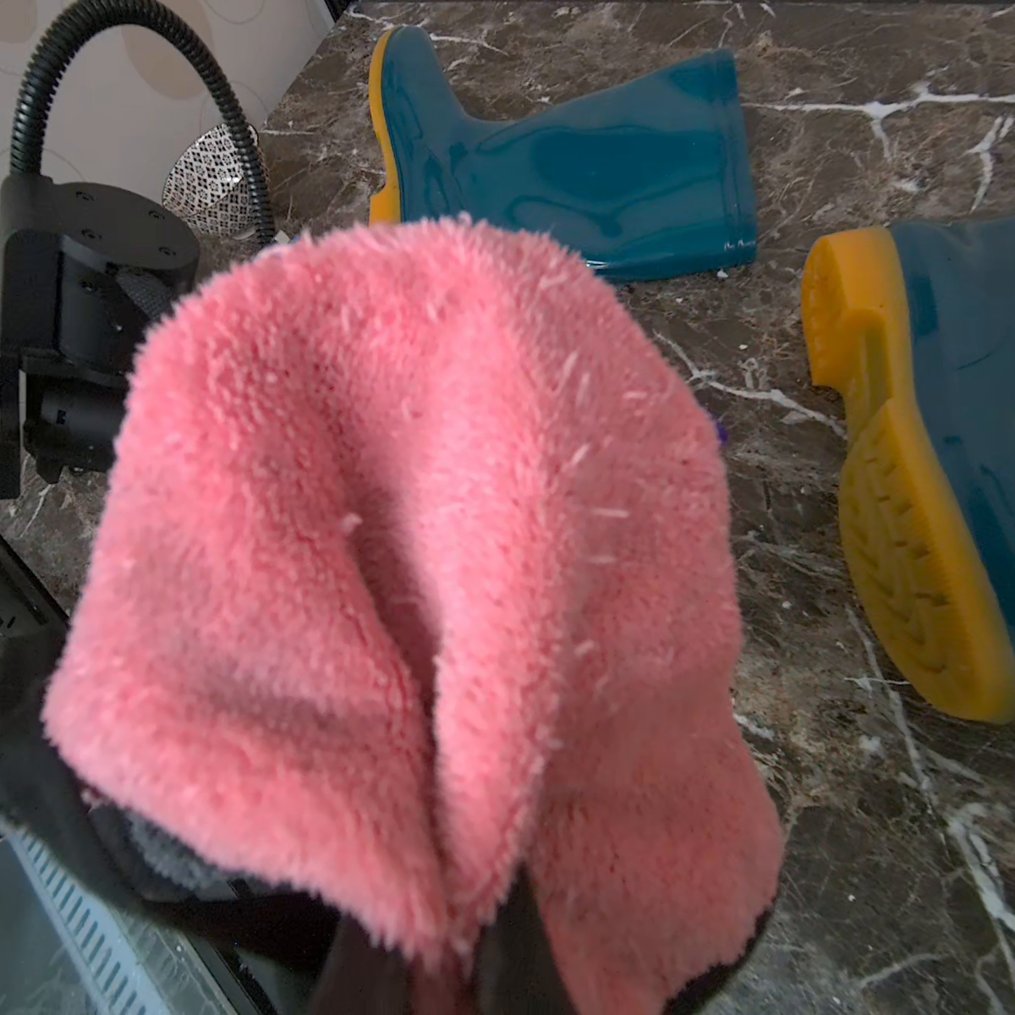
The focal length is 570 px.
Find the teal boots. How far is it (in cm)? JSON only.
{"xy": [581, 178], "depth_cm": 41.6}
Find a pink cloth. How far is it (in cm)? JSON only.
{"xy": [405, 526], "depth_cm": 7.4}
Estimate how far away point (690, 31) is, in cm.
47.8
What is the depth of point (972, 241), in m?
0.29
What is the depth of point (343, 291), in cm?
7.3
